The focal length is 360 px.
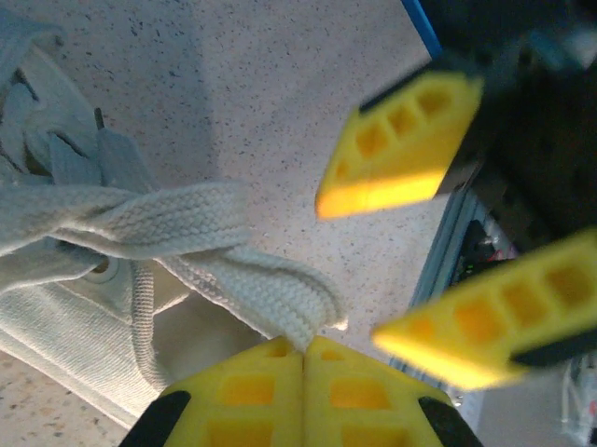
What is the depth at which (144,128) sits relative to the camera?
219 millimetres

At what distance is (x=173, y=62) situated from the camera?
240 millimetres

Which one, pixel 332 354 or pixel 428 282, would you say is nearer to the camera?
pixel 332 354

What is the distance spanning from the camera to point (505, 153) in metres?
0.140

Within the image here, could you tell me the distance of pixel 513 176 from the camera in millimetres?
140

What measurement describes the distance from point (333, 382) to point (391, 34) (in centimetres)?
48.2

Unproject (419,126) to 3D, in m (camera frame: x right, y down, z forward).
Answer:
(0.040, -0.032, 0.120)

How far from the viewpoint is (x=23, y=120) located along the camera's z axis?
0.409 ft

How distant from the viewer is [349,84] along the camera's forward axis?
1.220 feet

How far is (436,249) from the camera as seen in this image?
425 millimetres

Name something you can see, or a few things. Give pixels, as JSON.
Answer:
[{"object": "flat woven lace", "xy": [196, 219]}]

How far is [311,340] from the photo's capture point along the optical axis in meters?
0.084

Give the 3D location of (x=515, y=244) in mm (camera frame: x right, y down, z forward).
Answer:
(89, 9, 147)

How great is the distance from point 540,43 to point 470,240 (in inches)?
15.20

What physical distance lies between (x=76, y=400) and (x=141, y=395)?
7.1 cm

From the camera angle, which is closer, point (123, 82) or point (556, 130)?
point (556, 130)

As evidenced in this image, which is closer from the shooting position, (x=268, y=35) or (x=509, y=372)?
(x=509, y=372)

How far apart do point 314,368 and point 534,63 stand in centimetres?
12.4
